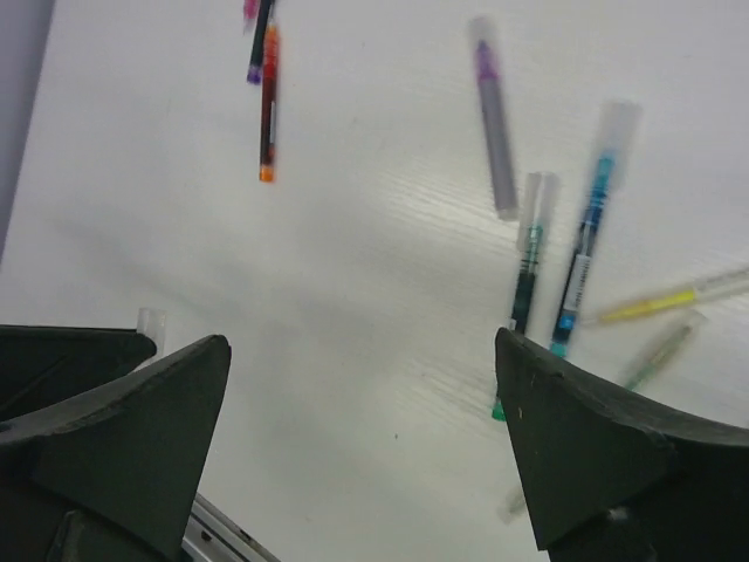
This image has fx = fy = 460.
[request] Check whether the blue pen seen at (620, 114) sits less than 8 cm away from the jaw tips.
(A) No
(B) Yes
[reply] (A) No
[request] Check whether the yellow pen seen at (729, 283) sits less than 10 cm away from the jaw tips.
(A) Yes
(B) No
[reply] (B) No
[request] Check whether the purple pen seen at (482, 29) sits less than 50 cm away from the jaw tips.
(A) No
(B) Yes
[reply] (B) Yes
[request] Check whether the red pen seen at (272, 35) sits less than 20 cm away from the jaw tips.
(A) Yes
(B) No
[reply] (B) No
